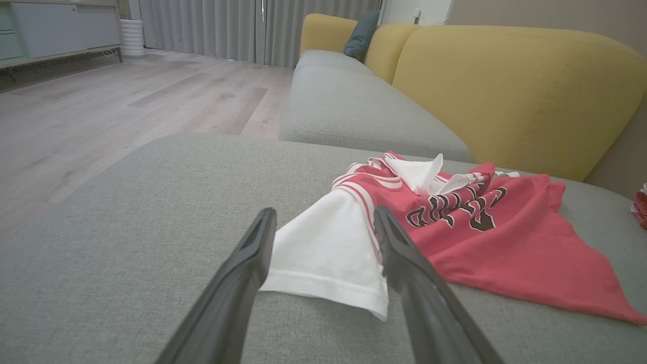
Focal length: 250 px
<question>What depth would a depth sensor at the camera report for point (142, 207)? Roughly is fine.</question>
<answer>I'd estimate 267 millimetres.</answer>
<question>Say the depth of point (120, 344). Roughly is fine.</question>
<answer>Maybe 160 millimetres.</answer>
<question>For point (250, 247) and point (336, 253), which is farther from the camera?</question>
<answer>The farther one is point (336, 253).</answer>
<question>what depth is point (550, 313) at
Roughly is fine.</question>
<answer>It's about 221 millimetres away.</answer>
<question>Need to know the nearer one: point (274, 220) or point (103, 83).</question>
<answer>Going with point (274, 220).</answer>
